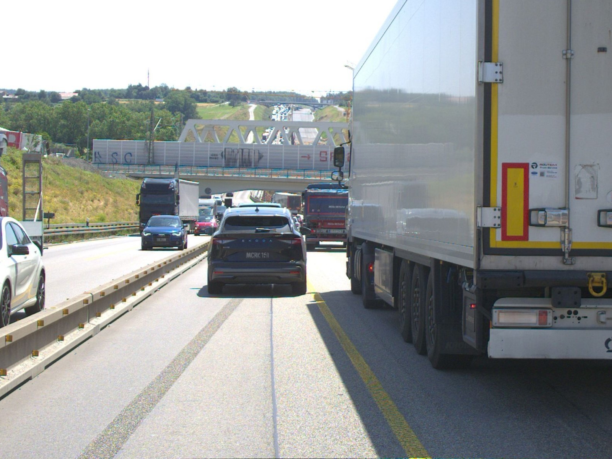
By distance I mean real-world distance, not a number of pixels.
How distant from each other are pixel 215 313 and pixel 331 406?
9140 millimetres

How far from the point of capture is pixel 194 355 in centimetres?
1357

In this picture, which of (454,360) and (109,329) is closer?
(454,360)

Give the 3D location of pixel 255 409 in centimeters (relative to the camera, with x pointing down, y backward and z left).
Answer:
(137, -1005, 39)

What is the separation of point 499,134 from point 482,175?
2.58 feet

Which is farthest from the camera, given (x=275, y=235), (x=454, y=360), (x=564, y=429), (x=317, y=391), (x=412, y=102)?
(x=275, y=235)

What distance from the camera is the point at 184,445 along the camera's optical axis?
27.9ft

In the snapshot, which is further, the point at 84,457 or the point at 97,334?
the point at 97,334

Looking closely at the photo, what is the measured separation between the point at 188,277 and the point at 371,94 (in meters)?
8.63

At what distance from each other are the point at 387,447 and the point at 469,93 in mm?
3317

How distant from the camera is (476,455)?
835cm

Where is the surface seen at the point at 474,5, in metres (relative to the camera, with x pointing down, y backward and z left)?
(-1.73, -10.20, -1.31)

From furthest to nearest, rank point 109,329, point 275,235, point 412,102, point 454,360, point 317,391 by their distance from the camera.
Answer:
point 275,235 > point 109,329 > point 412,102 > point 454,360 > point 317,391

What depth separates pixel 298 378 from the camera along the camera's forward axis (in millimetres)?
11853

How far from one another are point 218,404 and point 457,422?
1.94 m

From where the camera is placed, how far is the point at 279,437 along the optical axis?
343 inches

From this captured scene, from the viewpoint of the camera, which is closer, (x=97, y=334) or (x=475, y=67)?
(x=475, y=67)

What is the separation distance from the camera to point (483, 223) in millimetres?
9828

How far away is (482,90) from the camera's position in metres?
9.87

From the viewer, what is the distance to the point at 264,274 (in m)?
22.8

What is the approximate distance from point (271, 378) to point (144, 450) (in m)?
3.63

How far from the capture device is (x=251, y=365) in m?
12.8

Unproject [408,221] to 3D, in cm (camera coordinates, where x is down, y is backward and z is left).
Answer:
(-10, -1532, -120)
